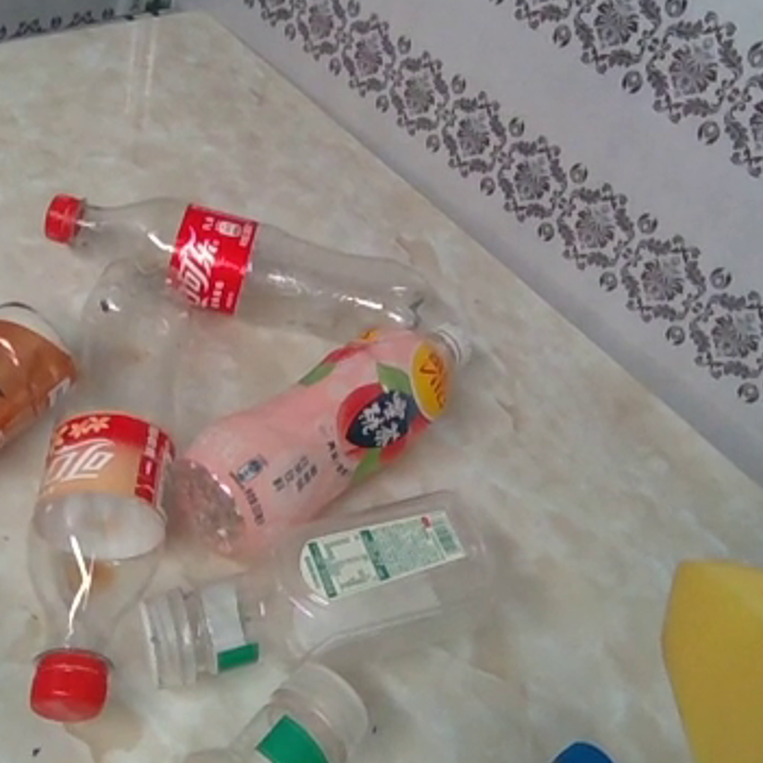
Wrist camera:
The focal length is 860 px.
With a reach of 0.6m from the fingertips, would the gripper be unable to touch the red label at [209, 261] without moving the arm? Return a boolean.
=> false
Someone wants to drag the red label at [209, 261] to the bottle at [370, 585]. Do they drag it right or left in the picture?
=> right
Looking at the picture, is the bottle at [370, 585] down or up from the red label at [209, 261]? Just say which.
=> down
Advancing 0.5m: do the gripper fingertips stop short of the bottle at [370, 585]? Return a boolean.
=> false
